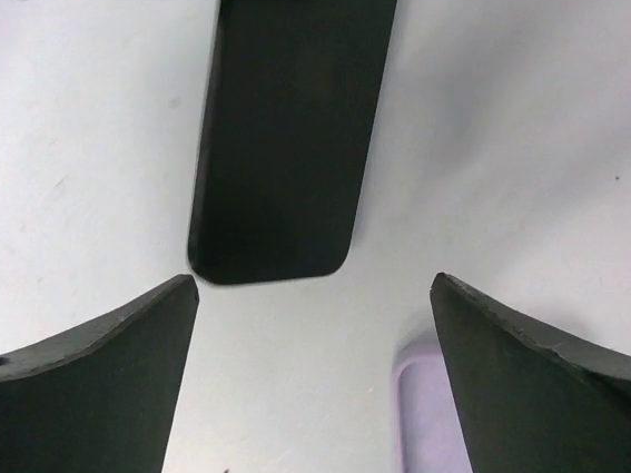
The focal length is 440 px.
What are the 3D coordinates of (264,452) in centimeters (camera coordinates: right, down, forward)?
(-2.5, 10.5, 21.5)

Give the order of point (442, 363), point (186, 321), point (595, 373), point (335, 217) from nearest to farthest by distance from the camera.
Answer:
point (595, 373)
point (186, 321)
point (335, 217)
point (442, 363)

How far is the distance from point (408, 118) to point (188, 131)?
97mm

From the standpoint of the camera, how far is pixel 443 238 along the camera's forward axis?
185mm

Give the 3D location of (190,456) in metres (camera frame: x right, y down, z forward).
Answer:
(-0.064, 0.111, 0.222)

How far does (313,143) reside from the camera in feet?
0.500

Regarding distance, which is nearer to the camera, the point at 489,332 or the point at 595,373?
the point at 595,373

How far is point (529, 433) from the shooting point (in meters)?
0.084

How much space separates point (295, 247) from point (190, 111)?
0.277 ft

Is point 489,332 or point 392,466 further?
point 392,466

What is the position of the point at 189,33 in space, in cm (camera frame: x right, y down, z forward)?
(-5.5, -8.9, 19.0)

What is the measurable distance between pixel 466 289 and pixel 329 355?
94mm

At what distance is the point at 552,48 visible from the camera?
0.167 m

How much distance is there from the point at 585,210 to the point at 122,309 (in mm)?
171

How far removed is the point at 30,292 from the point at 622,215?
0.275 m

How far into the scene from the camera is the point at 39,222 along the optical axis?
0.711 feet

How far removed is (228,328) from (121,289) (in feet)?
0.187

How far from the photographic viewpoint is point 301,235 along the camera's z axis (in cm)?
16.1

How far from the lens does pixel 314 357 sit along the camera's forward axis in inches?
8.00

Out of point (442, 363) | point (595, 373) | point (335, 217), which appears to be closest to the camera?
point (595, 373)

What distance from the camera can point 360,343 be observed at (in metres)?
0.198

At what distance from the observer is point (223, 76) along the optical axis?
4.89 inches

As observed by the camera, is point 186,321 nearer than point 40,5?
Yes
